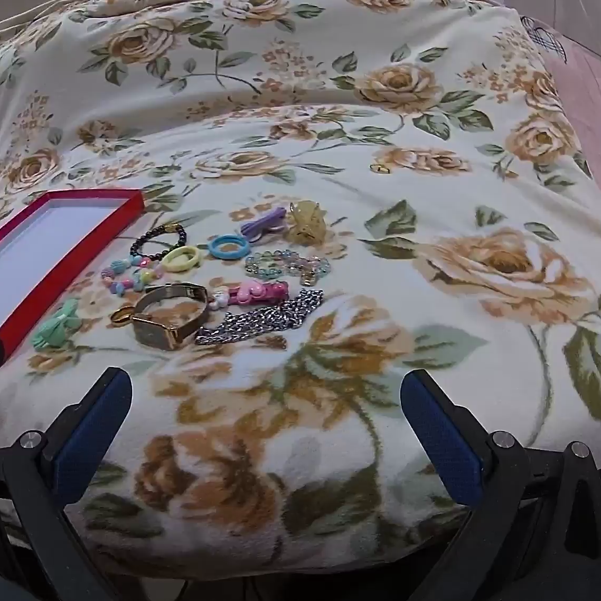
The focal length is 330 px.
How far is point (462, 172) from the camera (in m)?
0.39
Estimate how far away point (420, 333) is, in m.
0.20
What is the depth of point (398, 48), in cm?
54.9
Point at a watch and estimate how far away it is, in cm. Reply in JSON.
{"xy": [150, 332], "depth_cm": 21.5}
